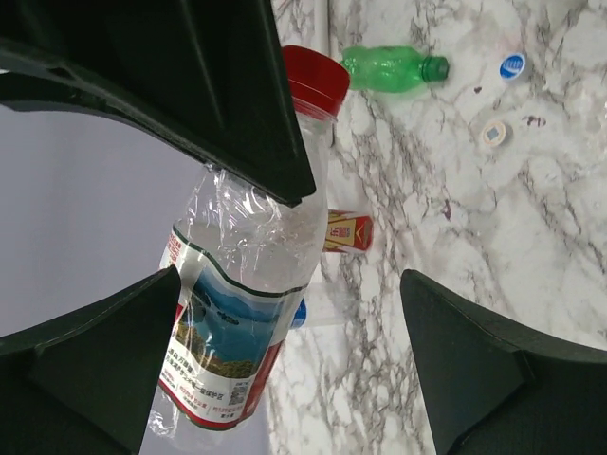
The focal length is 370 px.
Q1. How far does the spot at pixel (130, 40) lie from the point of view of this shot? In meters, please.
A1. Estimated at 0.108 m.

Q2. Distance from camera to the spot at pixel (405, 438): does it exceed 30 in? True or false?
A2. false

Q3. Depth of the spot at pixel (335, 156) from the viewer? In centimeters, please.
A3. Close to 65.1 cm.

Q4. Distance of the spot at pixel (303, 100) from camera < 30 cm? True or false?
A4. true

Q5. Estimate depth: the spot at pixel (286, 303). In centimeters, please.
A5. Depth: 14.5 cm.

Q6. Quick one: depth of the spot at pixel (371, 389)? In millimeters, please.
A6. It's roughly 547 mm from the lens.

